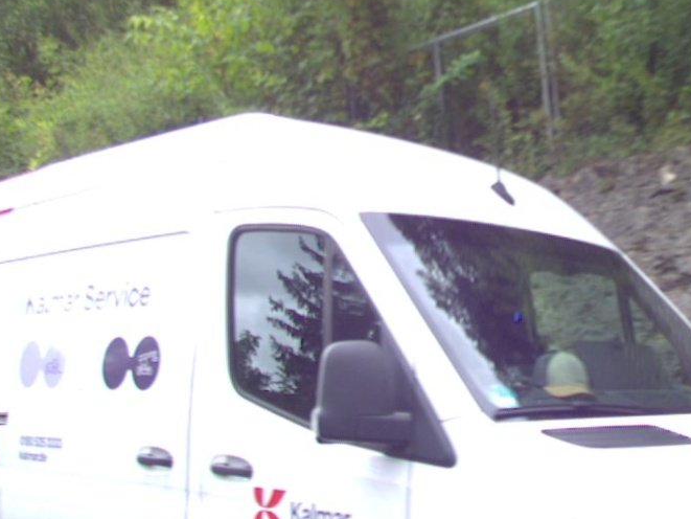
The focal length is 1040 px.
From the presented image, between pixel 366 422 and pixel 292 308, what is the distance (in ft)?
7.10

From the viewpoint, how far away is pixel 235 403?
13.4 ft

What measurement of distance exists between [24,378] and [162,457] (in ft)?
4.81

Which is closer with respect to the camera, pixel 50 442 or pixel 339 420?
pixel 339 420

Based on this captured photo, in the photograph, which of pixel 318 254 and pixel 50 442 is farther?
pixel 318 254

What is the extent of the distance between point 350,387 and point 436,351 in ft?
4.21

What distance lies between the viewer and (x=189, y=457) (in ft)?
13.0

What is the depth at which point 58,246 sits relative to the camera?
4942 mm

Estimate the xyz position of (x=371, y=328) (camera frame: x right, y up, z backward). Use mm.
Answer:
(156, -378, -5820)

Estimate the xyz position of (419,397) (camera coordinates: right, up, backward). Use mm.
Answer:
(348, -616, -4749)

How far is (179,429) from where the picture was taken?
160 inches

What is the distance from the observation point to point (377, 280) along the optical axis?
5.88 metres

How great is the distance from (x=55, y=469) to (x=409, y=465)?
1643mm

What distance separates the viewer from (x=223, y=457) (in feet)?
12.7

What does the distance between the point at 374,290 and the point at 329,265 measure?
326mm

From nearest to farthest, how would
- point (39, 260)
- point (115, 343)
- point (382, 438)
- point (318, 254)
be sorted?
point (382, 438), point (115, 343), point (39, 260), point (318, 254)

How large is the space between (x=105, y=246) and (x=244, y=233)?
2.48 ft

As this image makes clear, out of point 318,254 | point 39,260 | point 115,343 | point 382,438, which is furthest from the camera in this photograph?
point 318,254

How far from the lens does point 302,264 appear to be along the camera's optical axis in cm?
539

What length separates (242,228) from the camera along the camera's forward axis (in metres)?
5.36

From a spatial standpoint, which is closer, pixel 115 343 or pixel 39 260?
pixel 115 343

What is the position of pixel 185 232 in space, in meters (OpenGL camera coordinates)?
(-0.74, 0.11, -5.15)

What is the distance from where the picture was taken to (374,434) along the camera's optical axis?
405cm
